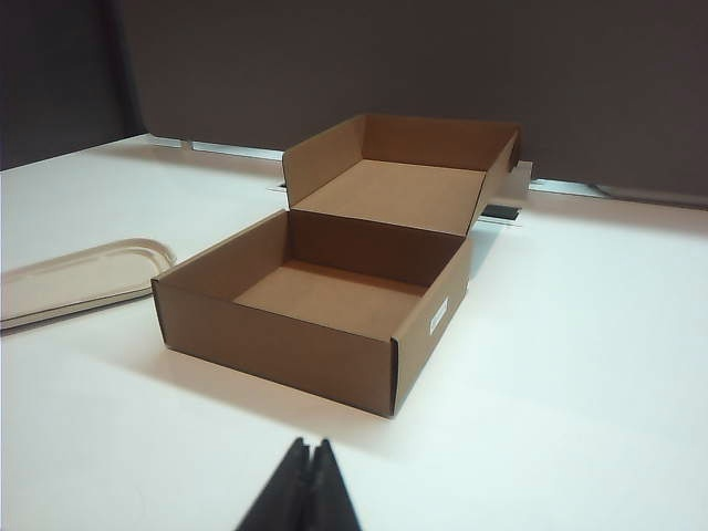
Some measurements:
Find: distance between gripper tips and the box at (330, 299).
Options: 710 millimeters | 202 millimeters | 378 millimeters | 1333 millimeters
378 millimeters
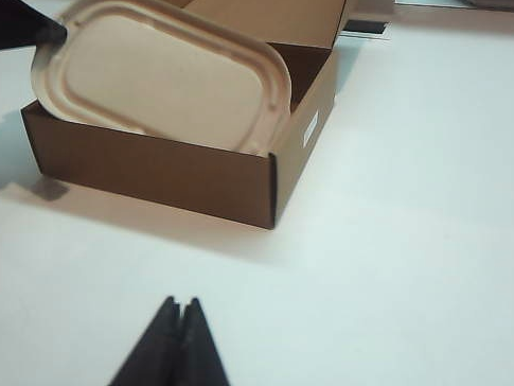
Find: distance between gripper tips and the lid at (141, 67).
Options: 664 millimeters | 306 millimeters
306 millimeters
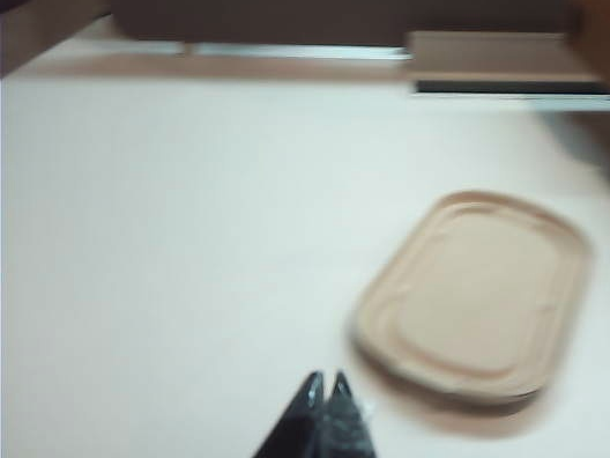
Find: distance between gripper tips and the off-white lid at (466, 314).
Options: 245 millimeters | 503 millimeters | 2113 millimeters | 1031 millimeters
245 millimeters
